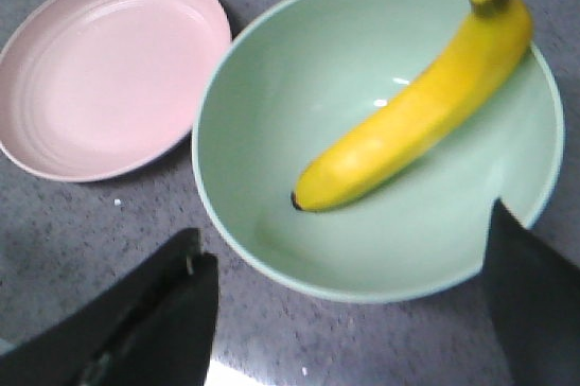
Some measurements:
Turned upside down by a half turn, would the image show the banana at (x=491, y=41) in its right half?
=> no
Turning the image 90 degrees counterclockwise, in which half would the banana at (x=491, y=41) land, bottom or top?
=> top
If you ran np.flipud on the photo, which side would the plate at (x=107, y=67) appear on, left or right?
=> left
